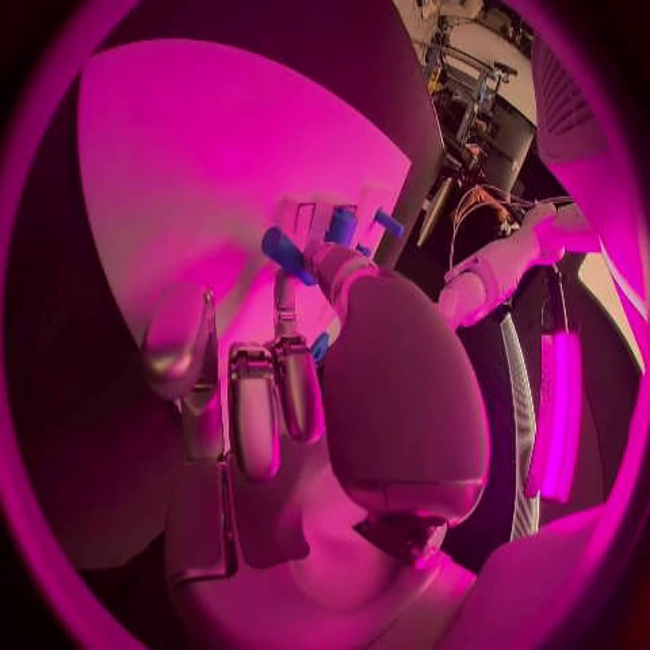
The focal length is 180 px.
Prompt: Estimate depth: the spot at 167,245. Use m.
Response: 0.068 m.

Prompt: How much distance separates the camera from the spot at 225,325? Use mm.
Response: I'd say 130 mm.

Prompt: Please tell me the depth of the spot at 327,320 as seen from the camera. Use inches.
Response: I'd estimate 12.9 in.

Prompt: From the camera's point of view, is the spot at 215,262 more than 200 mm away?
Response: no

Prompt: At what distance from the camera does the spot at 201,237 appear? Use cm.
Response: It's roughly 8.2 cm from the lens.

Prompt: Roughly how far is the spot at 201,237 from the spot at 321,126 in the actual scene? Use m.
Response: Roughly 0.099 m in a straight line.

